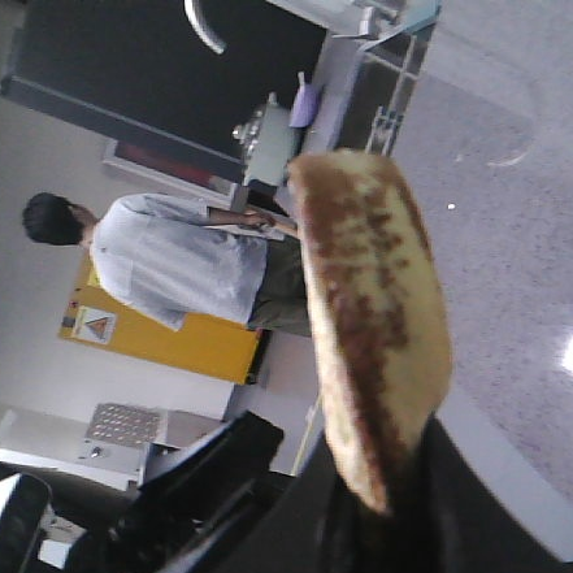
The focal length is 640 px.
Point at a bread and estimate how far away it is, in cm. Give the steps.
Location: (377, 304)
Edge pixels: (354, 153), (402, 494)
Size in pixels = sqrt((402 - 354)^2 + (494 - 153)^2) = 344 px
Actual size ≈ 5.2 cm
Distance = focal length * actual size / size in pixels = 640 * 5.2 / 344 = 9.7 cm
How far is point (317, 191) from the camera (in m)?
0.096
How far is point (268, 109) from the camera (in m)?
1.843
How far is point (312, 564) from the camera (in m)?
0.071
